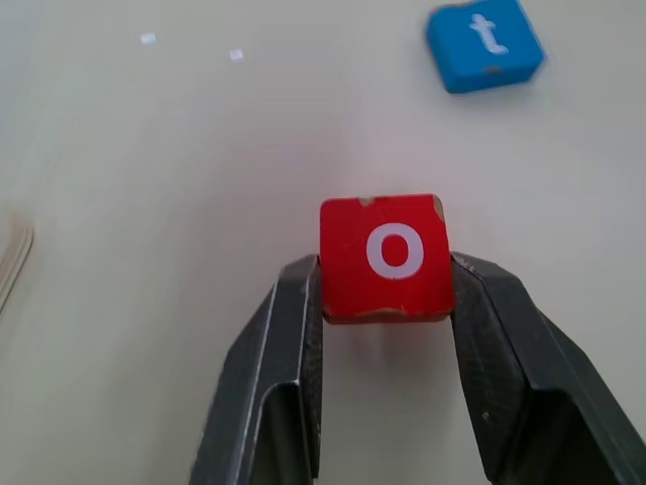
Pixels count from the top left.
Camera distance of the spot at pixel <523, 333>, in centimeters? 6.5 centimeters
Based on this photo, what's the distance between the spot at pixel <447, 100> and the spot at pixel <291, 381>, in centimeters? 11.5 centimeters
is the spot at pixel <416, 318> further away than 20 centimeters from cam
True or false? False
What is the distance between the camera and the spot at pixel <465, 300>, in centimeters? 8.2 centimeters
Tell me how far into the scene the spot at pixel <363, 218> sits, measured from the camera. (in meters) 0.102 meters
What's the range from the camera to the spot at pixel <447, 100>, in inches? 5.4 inches
